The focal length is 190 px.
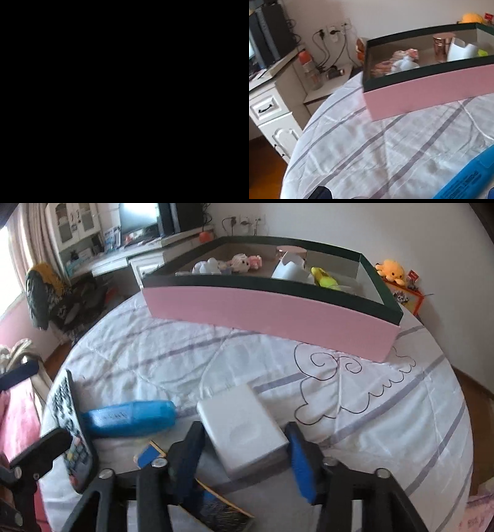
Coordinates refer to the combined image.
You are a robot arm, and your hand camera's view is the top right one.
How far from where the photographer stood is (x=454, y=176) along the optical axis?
14.5cm

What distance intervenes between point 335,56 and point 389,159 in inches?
50.03

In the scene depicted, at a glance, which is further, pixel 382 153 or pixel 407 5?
pixel 407 5

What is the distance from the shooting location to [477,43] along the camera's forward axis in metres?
0.401

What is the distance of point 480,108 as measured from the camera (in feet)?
0.690

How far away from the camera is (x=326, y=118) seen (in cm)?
29.6

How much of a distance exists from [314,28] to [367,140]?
4.110 feet

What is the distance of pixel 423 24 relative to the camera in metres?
1.237

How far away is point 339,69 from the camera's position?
134.8 cm

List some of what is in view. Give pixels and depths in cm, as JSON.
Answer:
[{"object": "white desk", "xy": [260, 97], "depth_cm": 90.8}]

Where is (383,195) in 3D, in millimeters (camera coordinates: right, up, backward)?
(9, -85, -152)

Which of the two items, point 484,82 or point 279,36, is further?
point 279,36

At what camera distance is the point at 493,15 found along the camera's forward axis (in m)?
1.144

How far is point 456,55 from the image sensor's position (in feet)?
0.907

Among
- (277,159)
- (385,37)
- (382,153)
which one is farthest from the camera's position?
(277,159)

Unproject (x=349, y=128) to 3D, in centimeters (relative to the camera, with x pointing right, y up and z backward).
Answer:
(-3.0, -3.9, -25.3)

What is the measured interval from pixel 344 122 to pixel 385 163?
0.352 feet

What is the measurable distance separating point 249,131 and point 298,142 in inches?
75.59
